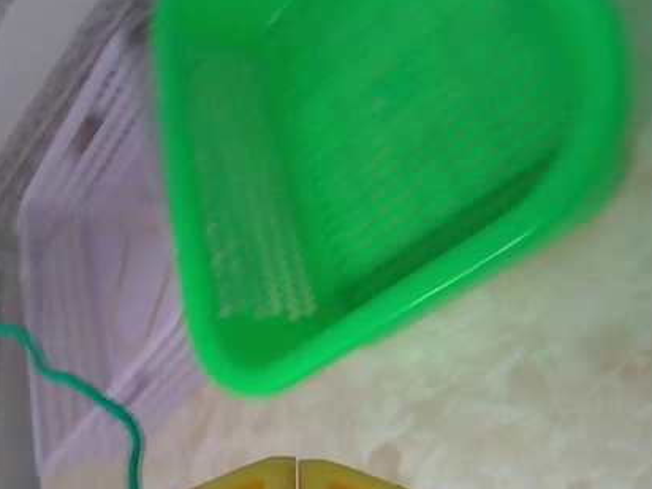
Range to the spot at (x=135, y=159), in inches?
About 27.0 in from the camera.
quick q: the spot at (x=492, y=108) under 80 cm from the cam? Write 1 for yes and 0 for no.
1
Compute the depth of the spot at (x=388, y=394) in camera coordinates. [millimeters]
370 mm, roughly.
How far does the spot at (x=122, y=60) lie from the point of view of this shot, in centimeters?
Depth: 56.0 cm.
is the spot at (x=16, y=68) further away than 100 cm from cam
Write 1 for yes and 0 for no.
0
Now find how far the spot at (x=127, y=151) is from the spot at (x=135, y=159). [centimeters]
Around 1.3 cm, point to point.
